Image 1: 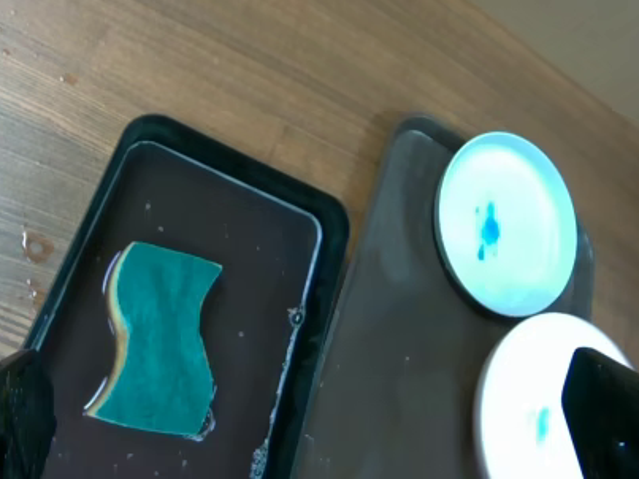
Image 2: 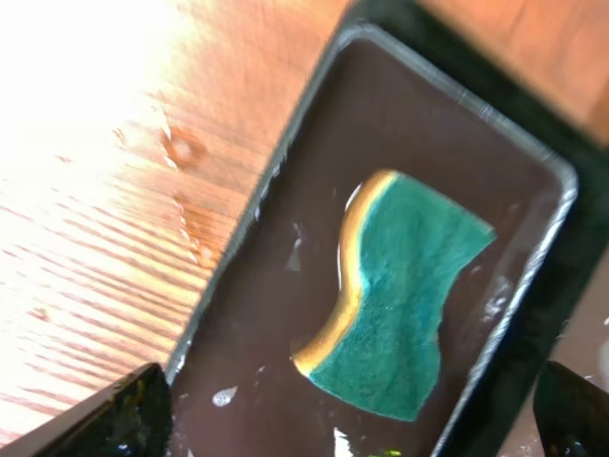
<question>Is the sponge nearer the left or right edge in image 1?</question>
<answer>left</answer>
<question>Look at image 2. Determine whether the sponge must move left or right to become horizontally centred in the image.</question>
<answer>left</answer>
